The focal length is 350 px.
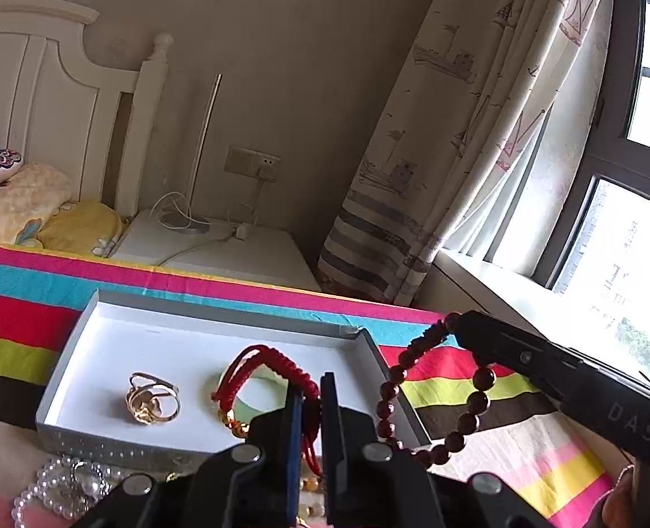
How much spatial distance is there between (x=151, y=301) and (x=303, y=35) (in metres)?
1.000

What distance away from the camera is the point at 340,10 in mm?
934

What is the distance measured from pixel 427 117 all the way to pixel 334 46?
1.393ft

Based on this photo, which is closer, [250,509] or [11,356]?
[250,509]

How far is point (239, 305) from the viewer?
15.96 inches

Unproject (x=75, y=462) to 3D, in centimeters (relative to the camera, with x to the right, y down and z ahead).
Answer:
(-15.8, 12.1, 15.4)

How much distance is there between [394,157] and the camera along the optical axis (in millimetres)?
874

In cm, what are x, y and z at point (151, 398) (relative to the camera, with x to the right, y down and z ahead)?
(-12.7, 9.6, 22.2)

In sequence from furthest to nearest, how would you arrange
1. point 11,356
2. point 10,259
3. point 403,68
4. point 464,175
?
point 403,68 → point 464,175 → point 10,259 → point 11,356

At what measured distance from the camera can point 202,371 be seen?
0.923 feet

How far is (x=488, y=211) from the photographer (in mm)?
767

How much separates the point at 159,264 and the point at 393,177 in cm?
60.9

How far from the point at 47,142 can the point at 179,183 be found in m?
0.482

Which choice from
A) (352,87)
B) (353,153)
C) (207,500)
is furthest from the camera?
(353,153)

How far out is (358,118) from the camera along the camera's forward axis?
111.4 centimetres

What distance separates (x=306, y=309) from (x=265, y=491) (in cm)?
38.7

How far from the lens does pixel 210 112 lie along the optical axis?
902 millimetres

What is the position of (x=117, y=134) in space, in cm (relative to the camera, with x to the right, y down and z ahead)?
(-62.1, -41.1, 88.5)

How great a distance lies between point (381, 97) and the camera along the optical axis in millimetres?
1098

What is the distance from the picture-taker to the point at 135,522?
0.048m

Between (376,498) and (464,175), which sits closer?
(376,498)

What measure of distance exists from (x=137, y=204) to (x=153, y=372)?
0.901m

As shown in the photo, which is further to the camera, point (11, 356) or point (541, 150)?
point (541, 150)
